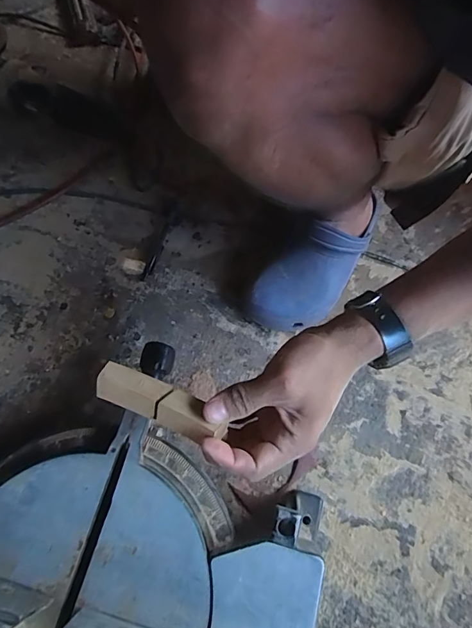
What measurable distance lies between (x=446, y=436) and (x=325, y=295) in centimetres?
23.4

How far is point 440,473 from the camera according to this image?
0.511 metres

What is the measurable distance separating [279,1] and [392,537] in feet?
1.733

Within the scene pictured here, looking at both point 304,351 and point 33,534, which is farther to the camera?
point 33,534

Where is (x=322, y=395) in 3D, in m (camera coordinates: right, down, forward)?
(0.061, 0.058, 0.297)

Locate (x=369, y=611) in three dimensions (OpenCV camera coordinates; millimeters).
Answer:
(147, 328, 463)

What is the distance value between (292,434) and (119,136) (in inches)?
23.59

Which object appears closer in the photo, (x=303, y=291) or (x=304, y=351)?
(x=304, y=351)

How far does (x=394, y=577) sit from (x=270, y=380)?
34.7 centimetres

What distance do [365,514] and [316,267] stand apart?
0.306 meters

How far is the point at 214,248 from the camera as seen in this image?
24.69 inches

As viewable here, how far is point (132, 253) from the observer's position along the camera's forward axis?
2.051ft

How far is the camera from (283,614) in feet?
1.267

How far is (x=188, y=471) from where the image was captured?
459 mm

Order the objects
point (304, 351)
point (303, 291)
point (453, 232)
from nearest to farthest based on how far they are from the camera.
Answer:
1. point (304, 351)
2. point (303, 291)
3. point (453, 232)

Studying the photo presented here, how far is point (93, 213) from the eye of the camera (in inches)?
25.47

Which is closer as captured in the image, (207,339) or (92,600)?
(92,600)

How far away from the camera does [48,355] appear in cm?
57.1

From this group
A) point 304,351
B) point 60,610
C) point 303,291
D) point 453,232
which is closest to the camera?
point 304,351

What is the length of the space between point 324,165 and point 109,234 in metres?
0.453

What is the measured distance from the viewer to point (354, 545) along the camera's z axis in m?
0.486

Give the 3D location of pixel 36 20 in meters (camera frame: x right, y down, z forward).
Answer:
(-0.389, -0.573, 0.802)

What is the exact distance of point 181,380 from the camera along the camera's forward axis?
1.829ft
